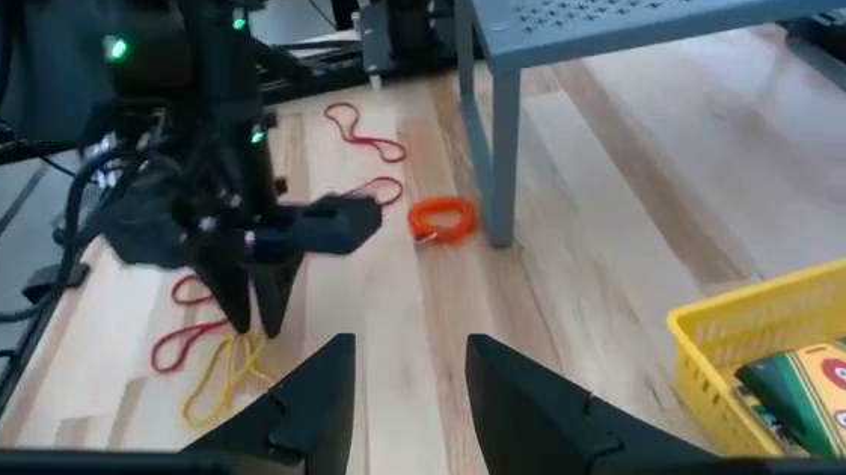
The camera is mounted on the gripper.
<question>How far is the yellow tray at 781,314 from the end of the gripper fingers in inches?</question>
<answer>Around 9.6in, I'd say.</answer>
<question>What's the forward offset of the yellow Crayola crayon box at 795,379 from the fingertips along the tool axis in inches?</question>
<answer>3.6in in the pointing direction.</answer>
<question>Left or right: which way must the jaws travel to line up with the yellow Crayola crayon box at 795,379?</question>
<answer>Easy: right.</answer>
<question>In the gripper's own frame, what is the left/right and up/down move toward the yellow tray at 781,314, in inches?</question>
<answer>Go 7.9in right and 2.1in down.</answer>
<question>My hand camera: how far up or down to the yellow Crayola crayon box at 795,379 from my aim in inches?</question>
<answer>Looks like 2.6in down.</answer>
